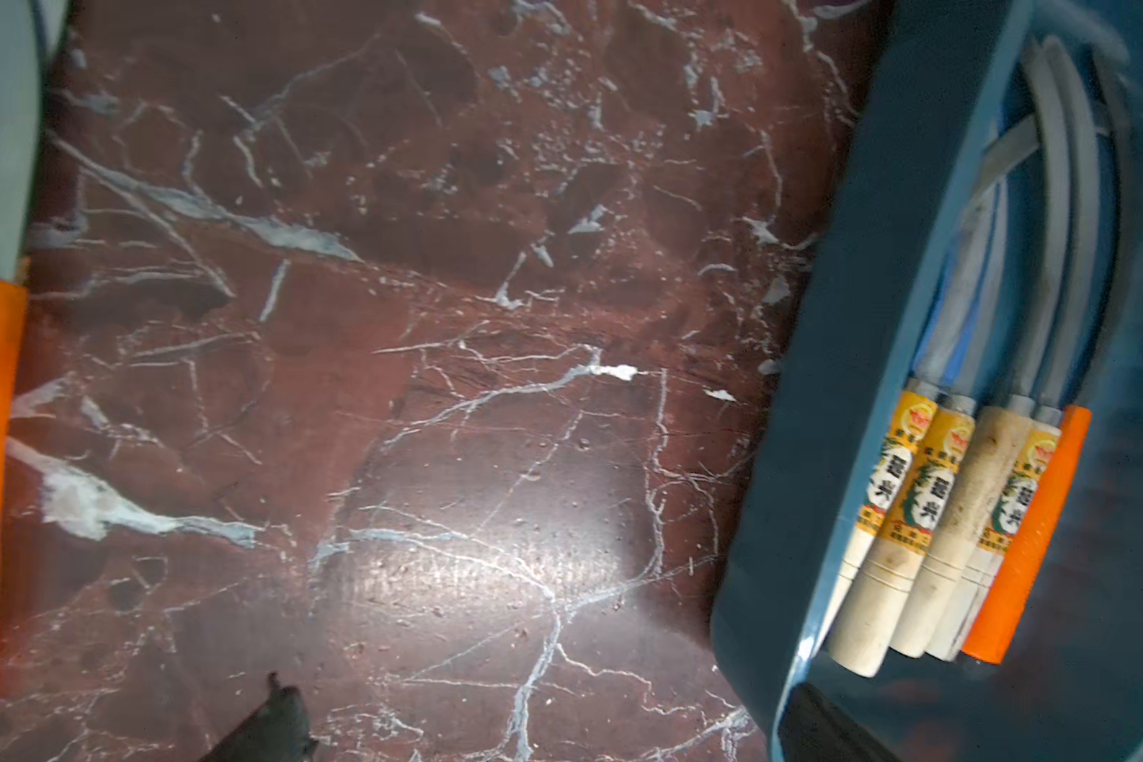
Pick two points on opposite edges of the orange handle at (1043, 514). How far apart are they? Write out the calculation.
Actual size ≈ 14.5 cm
Edge pixels: (980, 660), (1089, 411)
Size in pixels = sqrt((1089 - 980)^2 + (660 - 411)^2) = 272 px
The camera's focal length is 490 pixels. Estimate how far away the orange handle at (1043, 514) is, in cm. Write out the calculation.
Depth = focal length * actual size / size in pixels = 490 * 14.5 / 272 = 26.1 cm
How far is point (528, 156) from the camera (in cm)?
17.8
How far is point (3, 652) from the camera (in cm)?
17.0
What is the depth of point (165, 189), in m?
0.153
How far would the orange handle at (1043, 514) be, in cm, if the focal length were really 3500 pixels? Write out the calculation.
Depth = focal length * actual size / size in pixels = 3500 * 14.5 / 272 = 186.6 cm
